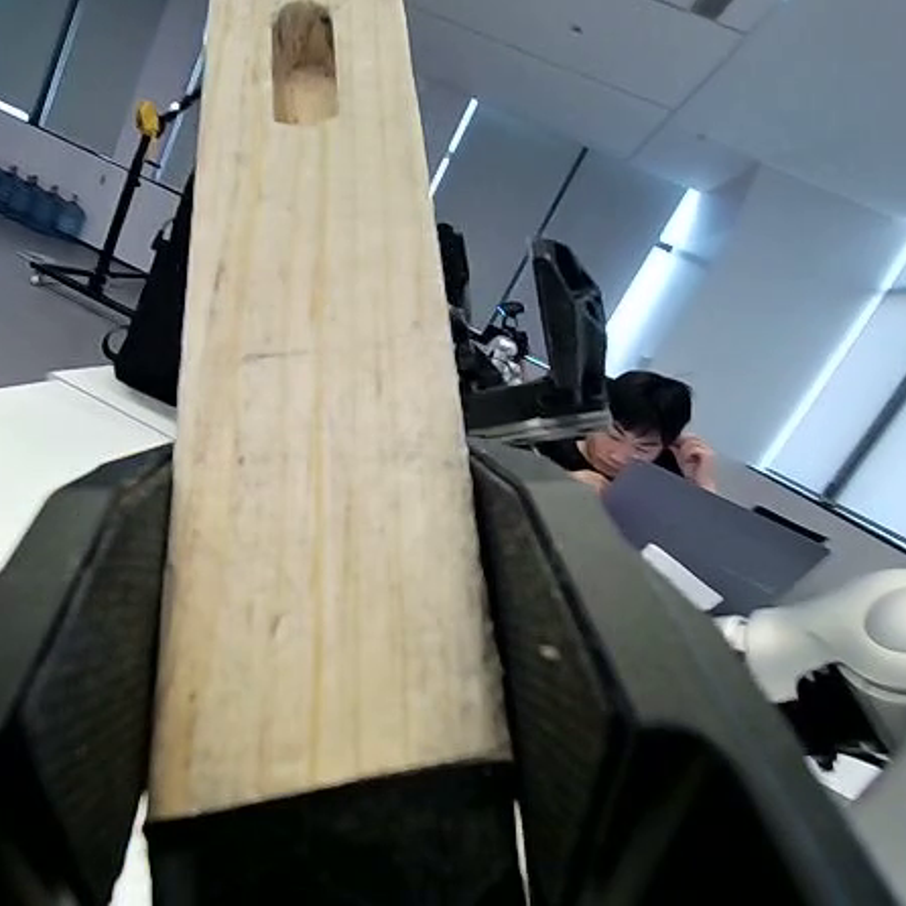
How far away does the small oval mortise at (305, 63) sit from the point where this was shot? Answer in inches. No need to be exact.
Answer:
5 inches
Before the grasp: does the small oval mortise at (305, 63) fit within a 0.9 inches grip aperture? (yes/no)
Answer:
yes
